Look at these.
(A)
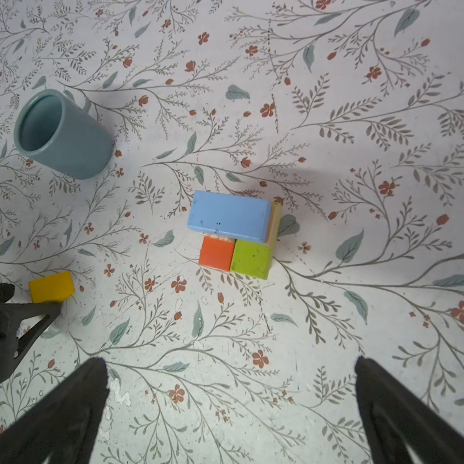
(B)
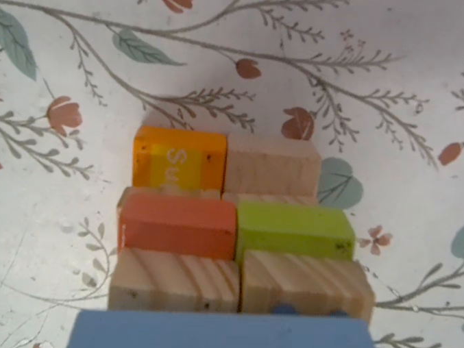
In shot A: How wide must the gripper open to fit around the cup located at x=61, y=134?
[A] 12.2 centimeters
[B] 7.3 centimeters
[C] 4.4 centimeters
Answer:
B
